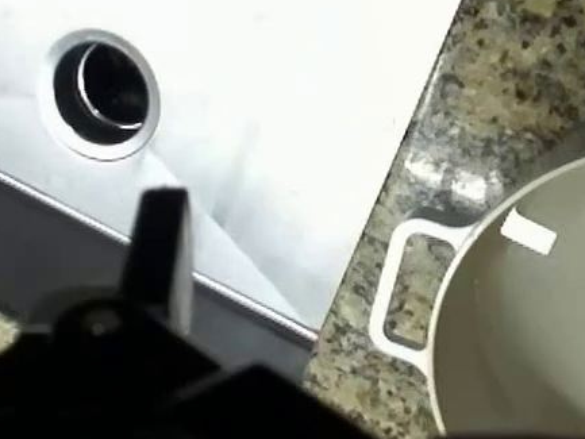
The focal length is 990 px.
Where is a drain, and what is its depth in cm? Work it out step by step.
Pixel: (103, 81)
Opposite edges: (104, 33), (104, 158)
Apparent size = 158 - 33 = 125 px
Physical size ≈ 10.7 cm
Depth = focal length · physical size / apparent size = 990 · 10.7 / 125 = 84.7 cm
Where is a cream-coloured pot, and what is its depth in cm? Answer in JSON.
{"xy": [523, 372], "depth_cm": 57.5}
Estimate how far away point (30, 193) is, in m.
0.868
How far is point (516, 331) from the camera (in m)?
0.569
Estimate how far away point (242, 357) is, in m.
0.782
